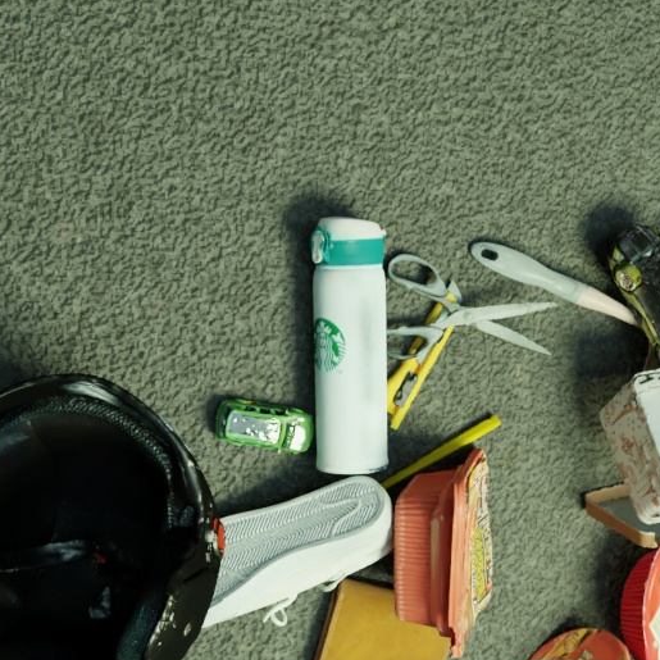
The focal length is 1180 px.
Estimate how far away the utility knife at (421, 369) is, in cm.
110.5
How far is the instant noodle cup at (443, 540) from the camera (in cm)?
108.5
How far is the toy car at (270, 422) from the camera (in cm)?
105.8
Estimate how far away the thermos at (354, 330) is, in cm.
105.0
